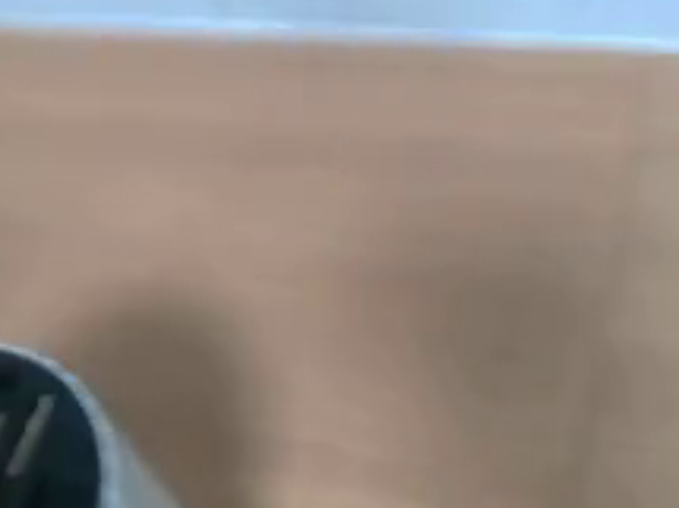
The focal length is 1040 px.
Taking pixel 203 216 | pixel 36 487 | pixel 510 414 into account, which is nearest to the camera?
pixel 36 487

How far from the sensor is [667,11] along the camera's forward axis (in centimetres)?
70.4

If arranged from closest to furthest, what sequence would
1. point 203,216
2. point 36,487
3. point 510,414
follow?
point 36,487, point 510,414, point 203,216

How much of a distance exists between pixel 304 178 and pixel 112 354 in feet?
0.583

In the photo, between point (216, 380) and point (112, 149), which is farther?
point (112, 149)

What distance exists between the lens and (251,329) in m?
0.628

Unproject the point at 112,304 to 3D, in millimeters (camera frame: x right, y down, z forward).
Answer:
(-147, 33, 664)

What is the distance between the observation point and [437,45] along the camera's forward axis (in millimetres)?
771

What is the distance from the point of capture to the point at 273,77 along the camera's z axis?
2.585 feet

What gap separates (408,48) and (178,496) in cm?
38.5

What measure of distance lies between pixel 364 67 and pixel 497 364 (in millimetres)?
283

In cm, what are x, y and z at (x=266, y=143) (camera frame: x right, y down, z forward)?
(-5.3, -7.8, 74.0)

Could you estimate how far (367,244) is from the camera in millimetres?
656

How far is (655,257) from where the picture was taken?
61.6 cm

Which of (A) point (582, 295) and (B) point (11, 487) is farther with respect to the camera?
(A) point (582, 295)

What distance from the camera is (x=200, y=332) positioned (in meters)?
0.633

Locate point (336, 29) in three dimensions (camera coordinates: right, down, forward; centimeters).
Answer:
(-0.4, -16.8, 79.0)

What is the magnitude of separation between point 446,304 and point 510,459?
109 mm

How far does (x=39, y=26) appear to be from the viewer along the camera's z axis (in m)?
0.875

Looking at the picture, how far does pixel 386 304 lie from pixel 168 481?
164 mm

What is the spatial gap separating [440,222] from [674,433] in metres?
0.197

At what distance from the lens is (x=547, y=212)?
64.9cm

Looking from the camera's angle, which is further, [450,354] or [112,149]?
[112,149]
